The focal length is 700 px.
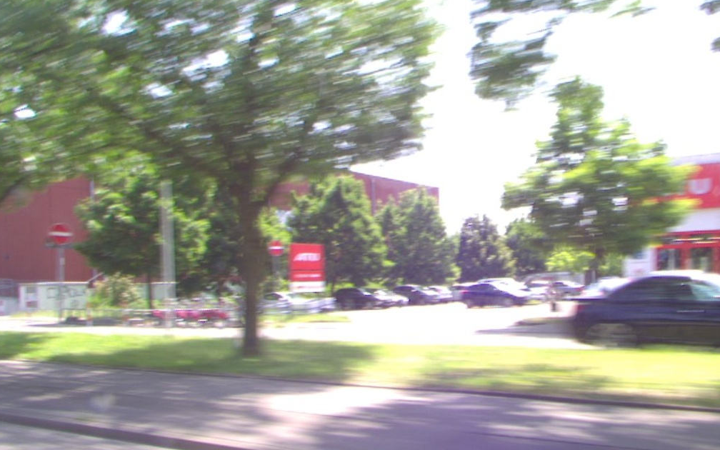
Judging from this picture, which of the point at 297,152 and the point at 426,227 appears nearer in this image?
the point at 297,152

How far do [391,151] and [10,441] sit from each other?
8337mm

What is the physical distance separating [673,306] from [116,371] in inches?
385

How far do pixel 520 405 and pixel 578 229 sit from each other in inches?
579

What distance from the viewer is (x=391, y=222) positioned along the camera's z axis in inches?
2359

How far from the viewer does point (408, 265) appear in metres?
59.4

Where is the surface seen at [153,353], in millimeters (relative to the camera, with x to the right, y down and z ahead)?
(-4064, 2496, 14535)

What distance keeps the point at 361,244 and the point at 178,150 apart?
3671 cm

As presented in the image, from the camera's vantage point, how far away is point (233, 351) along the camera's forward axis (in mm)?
14358

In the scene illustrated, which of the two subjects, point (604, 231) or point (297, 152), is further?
point (604, 231)

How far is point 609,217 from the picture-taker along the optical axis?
779 inches

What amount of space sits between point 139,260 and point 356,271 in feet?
60.6

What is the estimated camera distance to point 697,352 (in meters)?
9.98

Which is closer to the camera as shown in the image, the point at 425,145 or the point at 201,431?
the point at 201,431

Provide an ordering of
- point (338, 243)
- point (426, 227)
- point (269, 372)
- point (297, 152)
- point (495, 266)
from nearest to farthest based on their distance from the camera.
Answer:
point (269, 372), point (297, 152), point (338, 243), point (426, 227), point (495, 266)

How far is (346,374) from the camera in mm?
10615

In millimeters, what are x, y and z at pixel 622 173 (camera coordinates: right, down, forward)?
(7490, -1451, 19424)

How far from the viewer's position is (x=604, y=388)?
8.10m

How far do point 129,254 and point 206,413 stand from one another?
26.3 m

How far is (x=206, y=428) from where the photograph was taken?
7662mm

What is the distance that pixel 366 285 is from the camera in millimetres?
54526

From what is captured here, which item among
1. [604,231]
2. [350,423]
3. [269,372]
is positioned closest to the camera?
[350,423]

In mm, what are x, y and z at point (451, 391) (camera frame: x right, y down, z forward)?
(1169, 2050, 8815)
